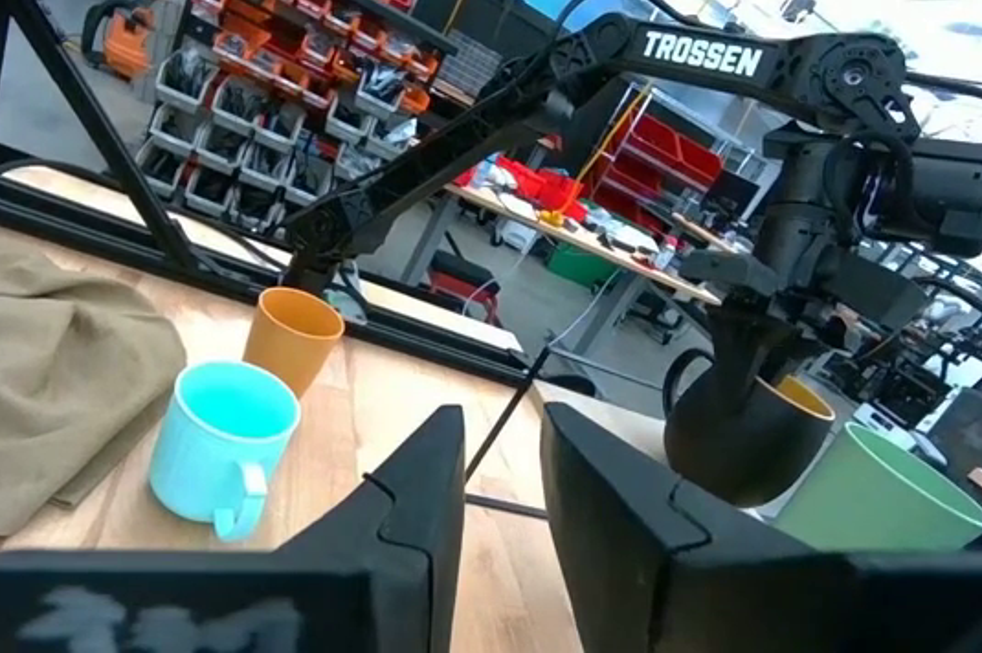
<question>Imagine wiping the image blank with a sideways stroke beginning at the right border. Does the handle located at (234, 521) vanish ahead of the centre point?</question>
<answer>no</answer>
<question>If the black mug located at (740, 444) were pushed directly toward the centre of the photo, which way would it move in the image, right or left?</question>
<answer>left</answer>
<question>If the black mug located at (740, 444) and the blue mug located at (246, 442) swapped places, on which side of the black mug located at (740, 444) would the blue mug located at (246, 442) then be in the image, left or right?</question>
<answer>right</answer>
<question>If this image were shown on a transparent display and viewed from its back, is the green cup located at (874, 499) to the right or left of the handle located at (234, 521)?</question>
<answer>left</answer>
<question>Suppose the picture is mirrored top-to-bottom. Is the green cup located at (874, 499) then to the left or right of the blue mug located at (246, 442)?</question>
<answer>right</answer>
